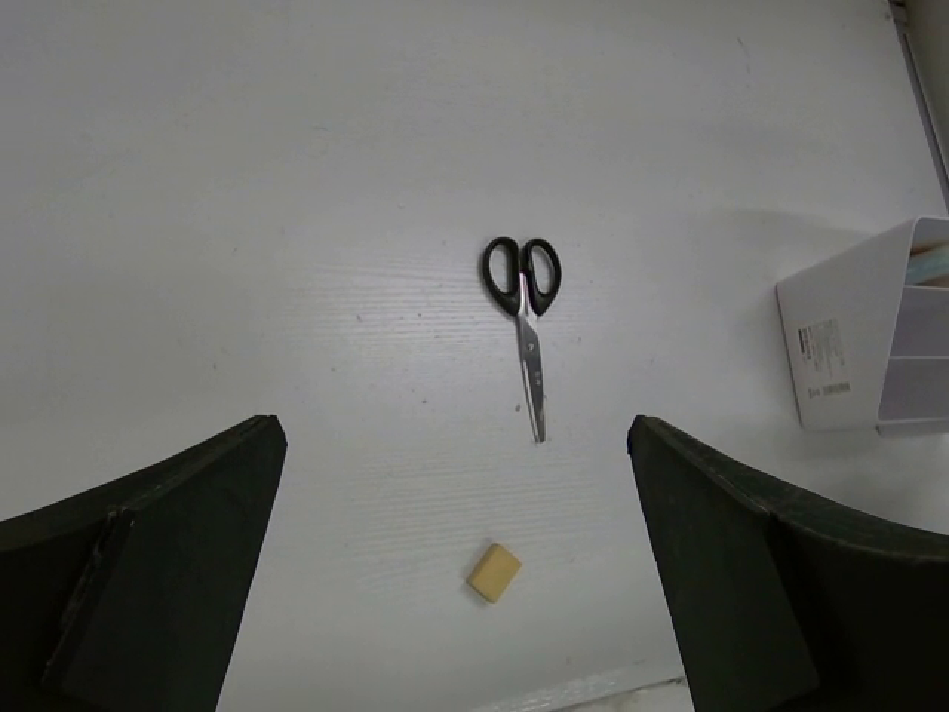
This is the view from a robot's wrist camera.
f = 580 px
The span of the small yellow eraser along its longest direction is 3 cm.
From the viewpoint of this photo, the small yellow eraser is 39 cm away.
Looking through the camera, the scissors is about 44 cm away.
